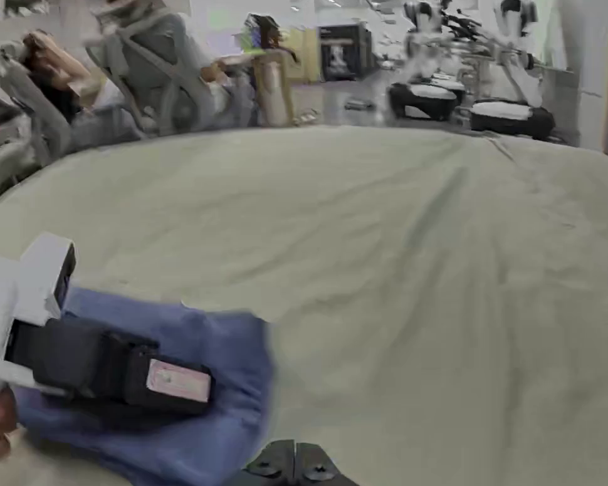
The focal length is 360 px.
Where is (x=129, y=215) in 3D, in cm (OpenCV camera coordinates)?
(-30.8, -5.4, 58.6)

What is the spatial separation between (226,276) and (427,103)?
363.5cm

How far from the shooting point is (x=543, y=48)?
2508 millimetres

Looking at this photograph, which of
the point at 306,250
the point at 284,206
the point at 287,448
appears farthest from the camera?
the point at 284,206

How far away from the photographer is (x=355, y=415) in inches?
8.91

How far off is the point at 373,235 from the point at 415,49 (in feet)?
12.095

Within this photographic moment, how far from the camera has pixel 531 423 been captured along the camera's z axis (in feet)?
0.650

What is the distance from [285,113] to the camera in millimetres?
2615

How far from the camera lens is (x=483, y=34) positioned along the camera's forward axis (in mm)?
2263

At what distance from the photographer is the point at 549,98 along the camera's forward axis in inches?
108.36

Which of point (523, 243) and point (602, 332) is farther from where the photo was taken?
point (523, 243)

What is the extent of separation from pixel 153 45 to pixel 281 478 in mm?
1442

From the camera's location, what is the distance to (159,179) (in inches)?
29.76

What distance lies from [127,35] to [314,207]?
44.17 inches

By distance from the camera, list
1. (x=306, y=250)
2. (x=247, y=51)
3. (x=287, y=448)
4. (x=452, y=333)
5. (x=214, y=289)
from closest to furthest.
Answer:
1. (x=287, y=448)
2. (x=452, y=333)
3. (x=214, y=289)
4. (x=306, y=250)
5. (x=247, y=51)

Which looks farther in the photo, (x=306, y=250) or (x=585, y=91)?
(x=585, y=91)

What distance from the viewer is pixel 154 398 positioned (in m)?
0.182

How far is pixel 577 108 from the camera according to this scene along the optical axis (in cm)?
230.0

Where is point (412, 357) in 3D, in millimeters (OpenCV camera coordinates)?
(87, 90, 267)

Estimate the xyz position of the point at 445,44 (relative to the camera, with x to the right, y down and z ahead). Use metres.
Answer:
(1.438, -2.077, 3.171)

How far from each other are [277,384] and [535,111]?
3078 mm

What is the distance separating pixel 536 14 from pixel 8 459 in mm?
3467

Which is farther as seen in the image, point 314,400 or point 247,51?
point 247,51
